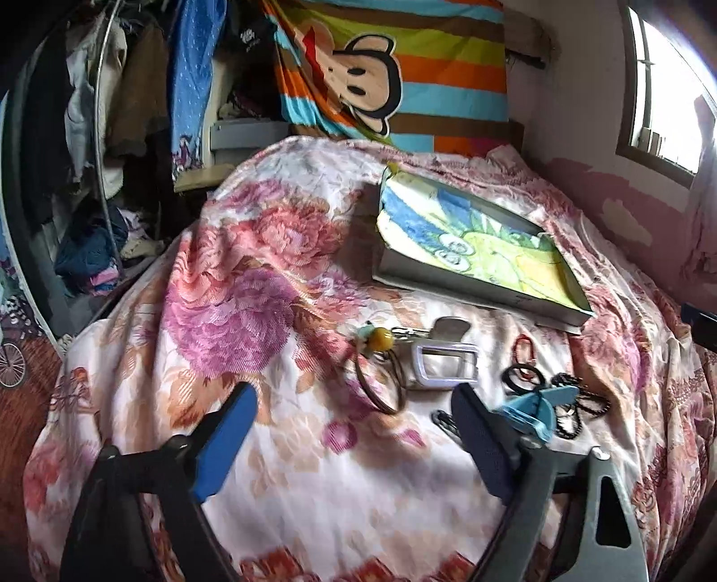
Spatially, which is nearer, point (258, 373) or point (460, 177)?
point (258, 373)

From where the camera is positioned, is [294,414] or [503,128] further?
[503,128]

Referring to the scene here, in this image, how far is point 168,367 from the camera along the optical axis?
0.146 meters

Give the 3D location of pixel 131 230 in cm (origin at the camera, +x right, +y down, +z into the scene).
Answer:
(-83.7, -30.8, 75.2)

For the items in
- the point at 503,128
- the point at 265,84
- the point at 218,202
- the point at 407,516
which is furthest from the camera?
the point at 503,128

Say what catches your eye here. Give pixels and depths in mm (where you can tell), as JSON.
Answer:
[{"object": "white rectangular case", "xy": [443, 363], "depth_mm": 224}, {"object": "floral bedspread", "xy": [278, 278], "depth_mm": 239}, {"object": "yellow bead charm", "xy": [382, 336], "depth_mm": 193}, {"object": "brown bangle", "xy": [377, 387]}]

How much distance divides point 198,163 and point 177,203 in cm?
33.7

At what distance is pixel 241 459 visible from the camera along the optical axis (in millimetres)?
126

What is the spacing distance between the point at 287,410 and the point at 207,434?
8.6cm

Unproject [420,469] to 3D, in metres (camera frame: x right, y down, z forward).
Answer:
(0.040, 0.094, 0.142)

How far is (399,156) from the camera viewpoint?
114.8 cm

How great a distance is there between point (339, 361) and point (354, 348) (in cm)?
1.6

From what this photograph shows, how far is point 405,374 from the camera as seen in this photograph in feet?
0.652

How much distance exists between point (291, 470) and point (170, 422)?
75 mm

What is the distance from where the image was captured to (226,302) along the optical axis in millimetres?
234

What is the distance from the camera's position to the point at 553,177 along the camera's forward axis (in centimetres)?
122.3

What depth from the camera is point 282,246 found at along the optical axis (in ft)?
1.029

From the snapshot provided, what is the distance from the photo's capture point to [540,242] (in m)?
0.428
